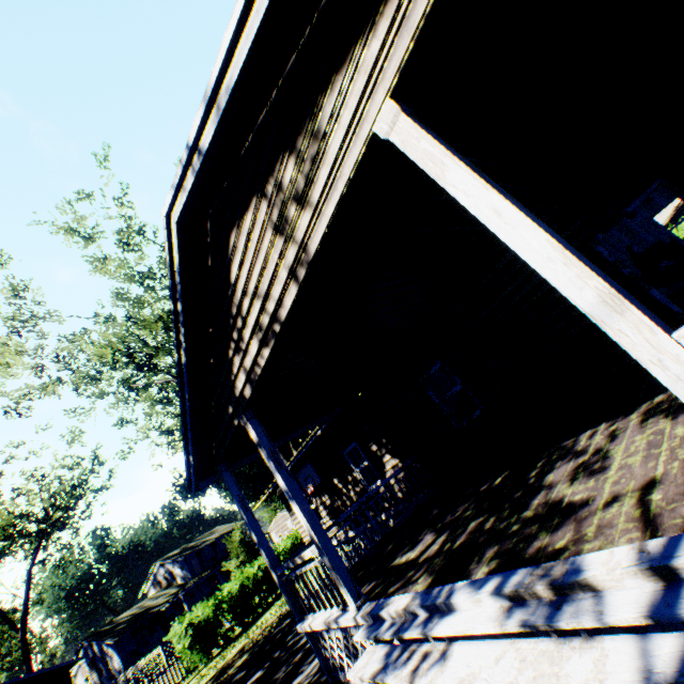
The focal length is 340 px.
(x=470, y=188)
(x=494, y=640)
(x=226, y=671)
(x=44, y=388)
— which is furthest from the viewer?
(x=44, y=388)

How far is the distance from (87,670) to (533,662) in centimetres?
5796

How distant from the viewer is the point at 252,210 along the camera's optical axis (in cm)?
421

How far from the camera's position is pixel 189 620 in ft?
56.1

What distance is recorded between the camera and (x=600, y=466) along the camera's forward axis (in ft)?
12.8

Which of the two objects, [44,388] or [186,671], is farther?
[44,388]

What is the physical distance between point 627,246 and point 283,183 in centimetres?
1515

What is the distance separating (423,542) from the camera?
596cm

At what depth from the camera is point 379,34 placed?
250cm

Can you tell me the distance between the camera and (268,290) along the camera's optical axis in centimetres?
440

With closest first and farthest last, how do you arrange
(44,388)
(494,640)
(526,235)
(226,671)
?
(526,235)
(494,640)
(226,671)
(44,388)

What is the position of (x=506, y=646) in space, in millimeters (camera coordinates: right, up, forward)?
(1315, -2438, 2742)

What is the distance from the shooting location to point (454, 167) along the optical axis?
7.77ft

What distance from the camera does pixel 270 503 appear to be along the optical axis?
77125 millimetres

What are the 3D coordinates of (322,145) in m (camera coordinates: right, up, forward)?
(-0.18, 1.81, 3.16)

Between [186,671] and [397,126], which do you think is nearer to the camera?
[397,126]

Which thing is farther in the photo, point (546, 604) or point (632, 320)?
point (546, 604)

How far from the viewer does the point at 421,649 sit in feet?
11.5

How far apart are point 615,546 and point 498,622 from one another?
1065 mm

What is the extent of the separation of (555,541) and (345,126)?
4.16 meters

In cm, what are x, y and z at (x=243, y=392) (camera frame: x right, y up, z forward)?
(-166, -85, 574)

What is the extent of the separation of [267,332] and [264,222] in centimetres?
143

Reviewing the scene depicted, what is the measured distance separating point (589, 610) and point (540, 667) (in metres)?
0.58
